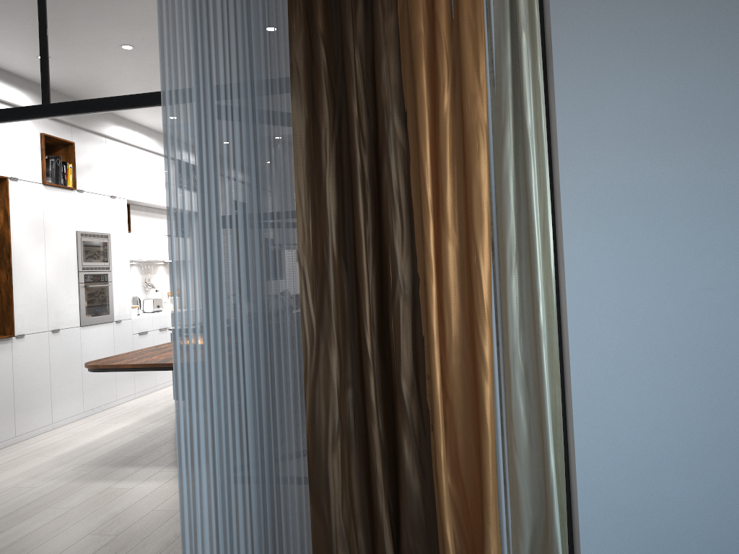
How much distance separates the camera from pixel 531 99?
207 centimetres

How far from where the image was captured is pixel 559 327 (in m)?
2.30

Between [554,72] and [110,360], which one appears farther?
[110,360]

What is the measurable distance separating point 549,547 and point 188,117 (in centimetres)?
188

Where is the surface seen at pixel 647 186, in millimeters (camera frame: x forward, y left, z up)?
(2052, -892, 237)

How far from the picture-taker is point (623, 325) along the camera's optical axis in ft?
6.77

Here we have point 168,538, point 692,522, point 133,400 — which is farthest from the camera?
point 133,400

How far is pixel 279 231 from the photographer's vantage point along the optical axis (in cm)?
224

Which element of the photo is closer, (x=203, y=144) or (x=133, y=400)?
(x=203, y=144)

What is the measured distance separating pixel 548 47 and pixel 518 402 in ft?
3.97

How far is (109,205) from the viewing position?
7.32 metres

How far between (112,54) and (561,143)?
1842 mm

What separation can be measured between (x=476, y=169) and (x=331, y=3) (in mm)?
749

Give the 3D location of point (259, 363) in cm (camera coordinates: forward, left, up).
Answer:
(226, 39, -36)

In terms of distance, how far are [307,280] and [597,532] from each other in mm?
1246

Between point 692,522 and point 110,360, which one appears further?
point 110,360

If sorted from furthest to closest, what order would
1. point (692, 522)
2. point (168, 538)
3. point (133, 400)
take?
1. point (133, 400)
2. point (168, 538)
3. point (692, 522)

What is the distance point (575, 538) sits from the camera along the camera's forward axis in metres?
2.21

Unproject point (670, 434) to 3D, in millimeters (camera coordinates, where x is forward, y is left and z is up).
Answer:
(2033, -955, -554)

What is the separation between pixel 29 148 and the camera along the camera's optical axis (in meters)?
6.08

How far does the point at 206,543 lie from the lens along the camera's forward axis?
7.42ft

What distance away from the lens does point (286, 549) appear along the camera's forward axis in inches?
87.0

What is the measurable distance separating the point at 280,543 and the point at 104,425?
15.3 ft
